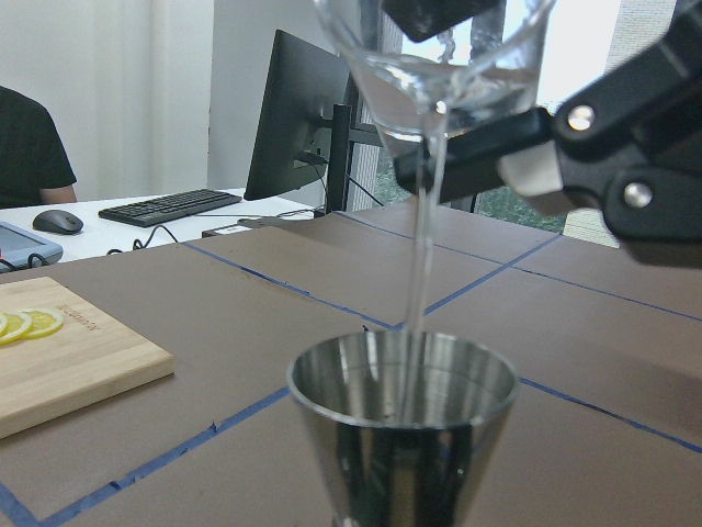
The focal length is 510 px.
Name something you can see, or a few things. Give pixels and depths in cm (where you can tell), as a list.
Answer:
- steel jigger [402,401]
- thin stream [422,220]: 14.5 cm
- glass beaker [440,55]

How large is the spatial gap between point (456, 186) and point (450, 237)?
947mm

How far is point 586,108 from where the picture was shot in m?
0.103

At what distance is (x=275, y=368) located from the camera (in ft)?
1.577

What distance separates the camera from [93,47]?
250.4 centimetres

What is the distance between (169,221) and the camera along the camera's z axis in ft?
4.275

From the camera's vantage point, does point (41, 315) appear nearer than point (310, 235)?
Yes

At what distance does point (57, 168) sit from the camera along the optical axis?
4.519 ft

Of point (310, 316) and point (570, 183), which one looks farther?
point (310, 316)

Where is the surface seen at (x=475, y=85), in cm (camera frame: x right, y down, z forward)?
(2.7, -3.9, 11.1)

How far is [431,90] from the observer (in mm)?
114

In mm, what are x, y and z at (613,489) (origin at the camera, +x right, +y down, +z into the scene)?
(193, 164, 375)

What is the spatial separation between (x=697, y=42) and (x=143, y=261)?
705 millimetres

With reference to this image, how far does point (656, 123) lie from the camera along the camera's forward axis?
0.325 feet

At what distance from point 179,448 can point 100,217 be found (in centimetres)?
104.7

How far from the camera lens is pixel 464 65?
0.108 m

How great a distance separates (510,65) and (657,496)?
1.272 ft
